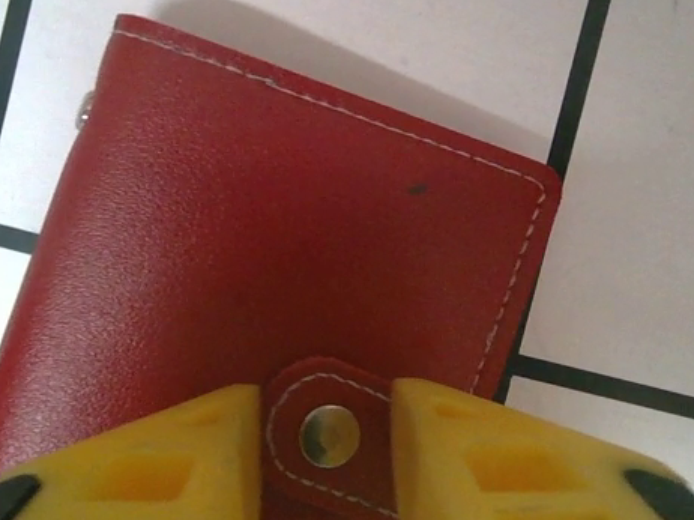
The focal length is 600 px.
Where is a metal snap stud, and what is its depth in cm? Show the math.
Position in the image: (329, 430)
Edge pixels: (329, 405), (329, 468)
Span in the image = 468 - 405 = 63 px
True span ≈ 1.0 cm
Depth = focal length · true span / span in the image = 600 · 1.0 / 63 = 9.5 cm
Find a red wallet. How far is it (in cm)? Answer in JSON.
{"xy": [256, 226], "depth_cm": 9.8}
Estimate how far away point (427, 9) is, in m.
0.105
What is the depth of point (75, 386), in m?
0.092
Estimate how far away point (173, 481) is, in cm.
7.1
